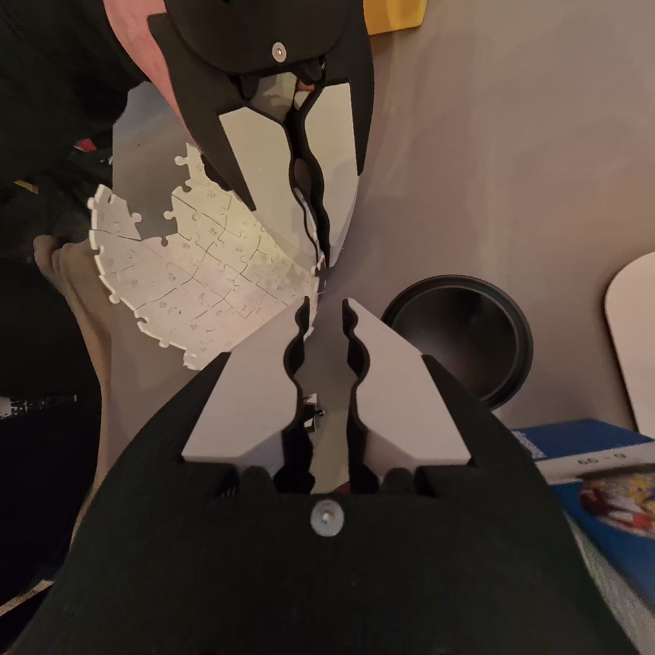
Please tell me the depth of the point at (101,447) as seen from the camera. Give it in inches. 12.2 in or so.
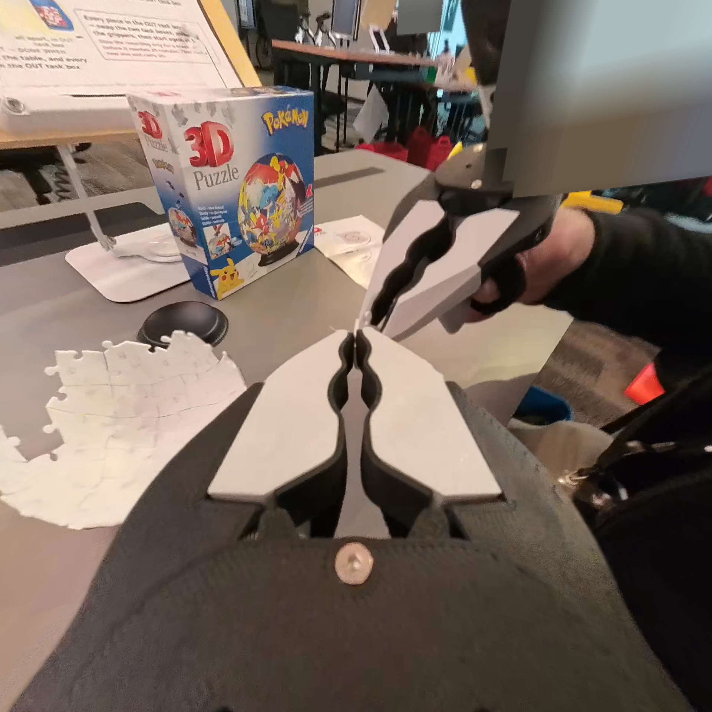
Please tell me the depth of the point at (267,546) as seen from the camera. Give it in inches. 2.0 in or so.
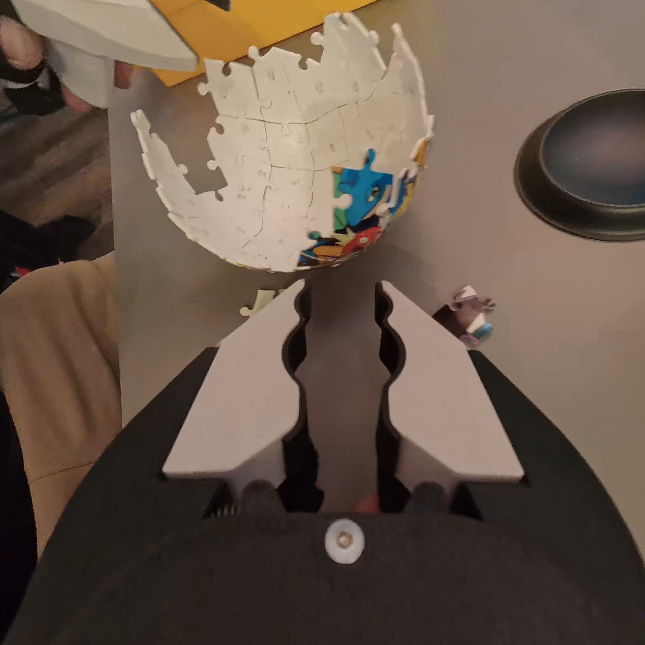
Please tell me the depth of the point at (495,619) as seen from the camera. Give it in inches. 1.6 in or so.
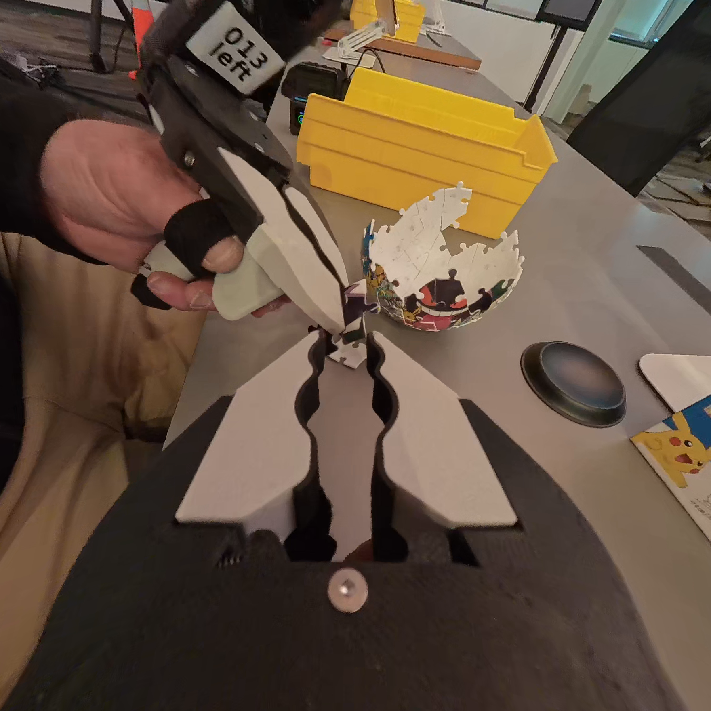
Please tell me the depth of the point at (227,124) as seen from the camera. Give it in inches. 6.0 in or so.
